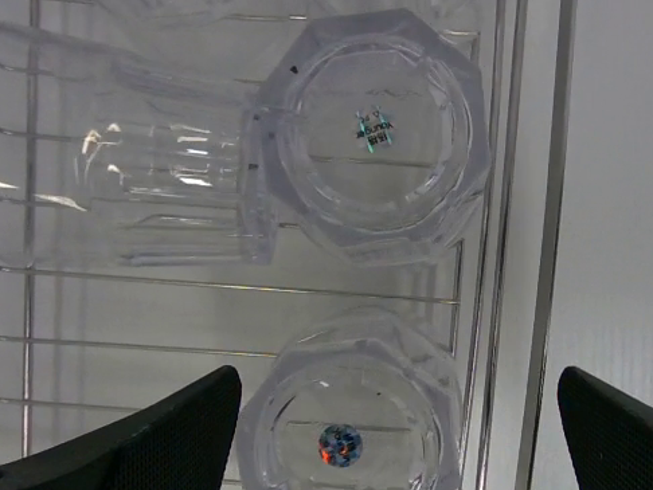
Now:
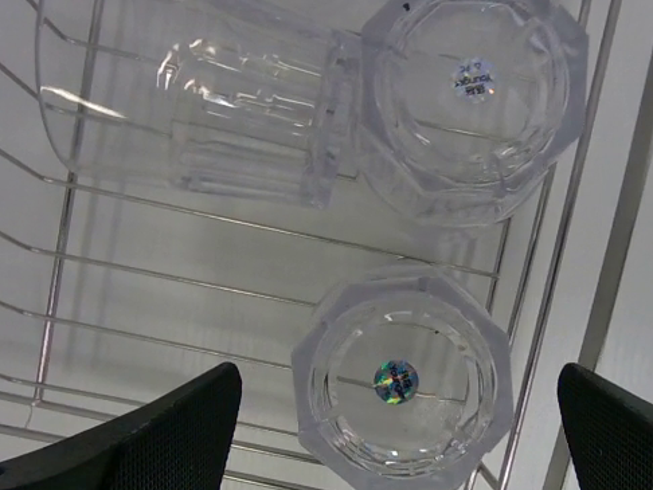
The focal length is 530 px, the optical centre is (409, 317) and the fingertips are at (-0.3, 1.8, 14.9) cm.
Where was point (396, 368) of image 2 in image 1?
[340, 432]
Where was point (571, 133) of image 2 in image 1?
[480, 164]
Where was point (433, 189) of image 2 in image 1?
[352, 244]
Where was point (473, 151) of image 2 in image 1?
[386, 197]
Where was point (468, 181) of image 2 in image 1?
[387, 229]
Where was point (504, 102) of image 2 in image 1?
[409, 145]
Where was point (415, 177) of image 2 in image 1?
[330, 236]
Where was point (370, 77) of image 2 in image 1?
[273, 141]
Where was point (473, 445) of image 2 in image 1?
out of view
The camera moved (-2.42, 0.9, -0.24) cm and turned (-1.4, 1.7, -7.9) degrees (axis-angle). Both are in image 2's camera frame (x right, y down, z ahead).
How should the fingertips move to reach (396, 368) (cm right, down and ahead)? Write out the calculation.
In image 1: (340, 432)
Lens distortion: small
Without the rotation = (340, 432) rotated by (1.4, -1.7, 7.9) degrees = (310, 407)
Parallax in x = 310 - 396 = -86 px
Pixels from centre = 310 - 409 = -99 px
Depth = (focal length * move right - pixels from centre * move ahead) / parallax = (530 * (-2.42) - (-99) * (-0.24)) / (-86) = (-1282.6 - 23.76) / (-86) = -1306.36 / (-86) = 15.2 cm
Right of the camera = (x - centre x) * depth / focal length = (396 - 409) * 15.2 / 530 = -0.4 cm
Down from the camera = (y - centre y) * depth / focal length = (368 - 317) * 15.2 / 530 = 1.5 cm
Offset = (right, down, depth) - fingertips = (-0.4, 1.5, 15.2) - (-0.3, 1.8, 14.9) = (-0.1, -0.3, 0.3) cm
Would closing now pinch that exact spot? yes
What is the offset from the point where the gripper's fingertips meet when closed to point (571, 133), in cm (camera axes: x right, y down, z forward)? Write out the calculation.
In image 1: (480, 164)
Lens distortion: small
Without the rotation = (480, 164) rotated by (1.4, -1.7, 7.9) degrees = (486, 161)
Parallax in x = 486 - 571 = -85 px
Pixels from centre = 486 - 409 = 77 px
Depth = (focal length * move right - pixels from centre * move ahead) / parallax = (530 * (-2.42) - 77 * (-0.24)) / (-85) = (-1282.6 - (-18.48)) / (-85) = -1264.12 / (-85) = 14.9 cm
Right of the camera = (x - centre x) * depth / focal length = (571 - 409) * 14.9 / 530 = 4.6 cm
Down from the camera = (y - centre y) * depth / focal length = (133 - 317) * 14.9 / 530 = -5.2 cm
Offset = (right, down, depth) - fingertips = (4.6, -5.2, 14.9) - (-0.3, 1.8, 14.9) = (4.9, -7.0, 0.0) cm
Would closing now pinch that exact spot? no
